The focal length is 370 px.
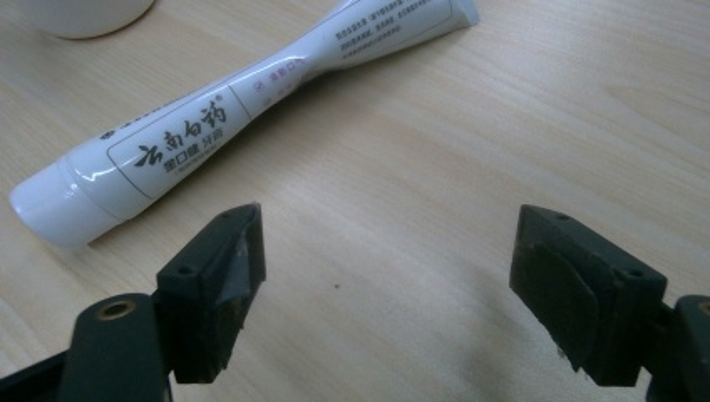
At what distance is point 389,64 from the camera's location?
0.170 m

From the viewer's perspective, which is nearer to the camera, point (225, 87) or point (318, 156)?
point (225, 87)

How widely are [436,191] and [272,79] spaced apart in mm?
72

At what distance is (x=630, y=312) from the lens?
0.062 metres

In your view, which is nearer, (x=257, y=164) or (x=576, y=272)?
(x=576, y=272)

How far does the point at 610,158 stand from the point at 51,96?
0.250 meters

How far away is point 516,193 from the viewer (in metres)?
0.135

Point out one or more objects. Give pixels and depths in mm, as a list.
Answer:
- mug [82, 17]: 179 mm
- tube [208, 118]: 123 mm

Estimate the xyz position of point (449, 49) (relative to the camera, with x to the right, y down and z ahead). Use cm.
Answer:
(4.5, -7.2, 17.2)

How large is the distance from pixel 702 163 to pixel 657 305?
4.48 inches

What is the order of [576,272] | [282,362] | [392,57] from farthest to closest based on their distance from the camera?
[392,57]
[282,362]
[576,272]

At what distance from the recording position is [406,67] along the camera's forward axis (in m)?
0.168

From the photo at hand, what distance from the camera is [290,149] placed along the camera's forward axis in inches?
5.92

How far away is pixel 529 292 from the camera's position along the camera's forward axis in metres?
0.086

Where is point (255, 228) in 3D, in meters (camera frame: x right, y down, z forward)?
(-0.024, 0.007, 0.089)

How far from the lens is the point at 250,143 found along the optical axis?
0.153 meters

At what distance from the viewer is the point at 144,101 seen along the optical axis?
0.169 m

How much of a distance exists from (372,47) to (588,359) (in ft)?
0.417
